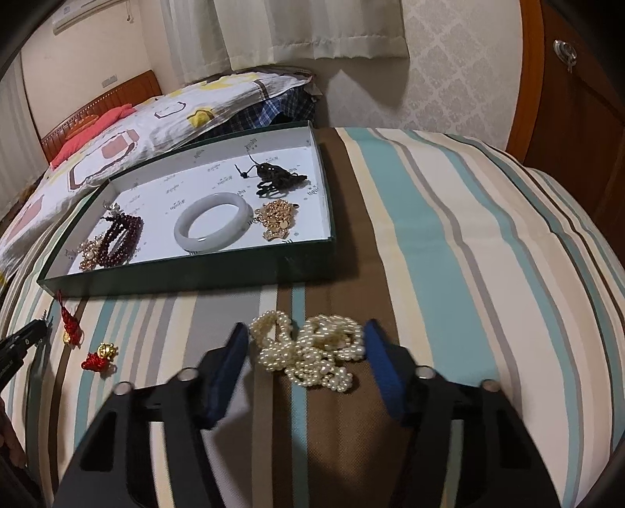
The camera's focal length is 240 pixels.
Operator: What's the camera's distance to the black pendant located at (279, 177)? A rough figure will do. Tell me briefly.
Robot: About 214 millimetres from the camera.
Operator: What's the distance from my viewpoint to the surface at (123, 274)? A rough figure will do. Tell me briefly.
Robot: It's 135 millimetres away.
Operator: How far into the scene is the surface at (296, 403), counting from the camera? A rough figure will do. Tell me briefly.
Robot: The depth is 105 millimetres.
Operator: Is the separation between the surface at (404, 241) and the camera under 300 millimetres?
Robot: Yes.
